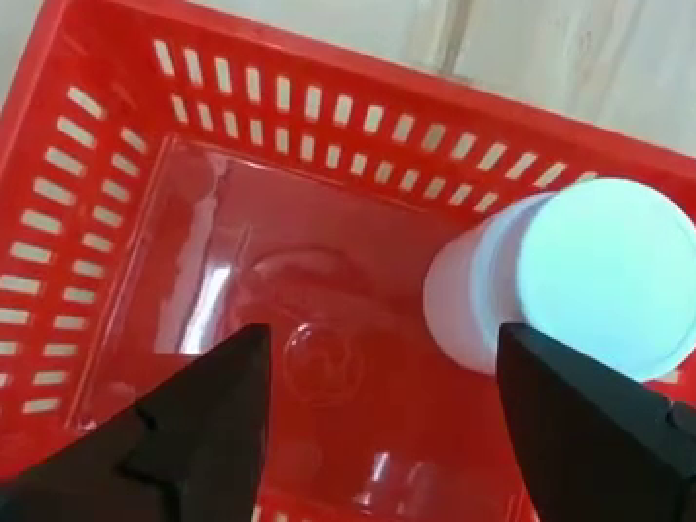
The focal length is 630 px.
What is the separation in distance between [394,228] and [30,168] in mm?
92

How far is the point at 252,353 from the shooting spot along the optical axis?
9.2 centimetres

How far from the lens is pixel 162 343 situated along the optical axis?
16.9cm

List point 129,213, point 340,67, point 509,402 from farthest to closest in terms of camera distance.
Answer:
point 129,213
point 340,67
point 509,402

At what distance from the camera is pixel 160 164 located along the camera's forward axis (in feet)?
0.568

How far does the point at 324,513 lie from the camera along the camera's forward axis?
16.7 centimetres

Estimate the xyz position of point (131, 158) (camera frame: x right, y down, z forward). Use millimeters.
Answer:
(-56, -26, 162)

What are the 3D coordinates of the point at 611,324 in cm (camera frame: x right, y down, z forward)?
(4.4, 1.1, 10.7)

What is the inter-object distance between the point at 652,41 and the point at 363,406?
0.137 m

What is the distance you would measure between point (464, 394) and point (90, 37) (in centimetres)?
12.6

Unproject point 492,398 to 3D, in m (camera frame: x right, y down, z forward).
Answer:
(0.039, 0.037, 0.173)

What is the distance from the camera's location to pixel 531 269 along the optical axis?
0.354 feet

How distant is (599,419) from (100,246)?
0.127m

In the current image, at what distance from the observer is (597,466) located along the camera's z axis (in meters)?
0.077

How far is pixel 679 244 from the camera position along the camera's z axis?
108 millimetres

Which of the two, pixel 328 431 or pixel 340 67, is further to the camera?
pixel 328 431

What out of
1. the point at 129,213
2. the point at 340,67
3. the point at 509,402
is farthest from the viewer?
the point at 129,213

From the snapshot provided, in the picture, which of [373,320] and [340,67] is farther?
[373,320]

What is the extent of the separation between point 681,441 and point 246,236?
0.126 metres

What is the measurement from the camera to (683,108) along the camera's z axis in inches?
7.42

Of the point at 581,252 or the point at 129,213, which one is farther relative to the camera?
the point at 129,213

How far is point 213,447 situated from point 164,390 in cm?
1.3

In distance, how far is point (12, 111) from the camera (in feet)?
0.390
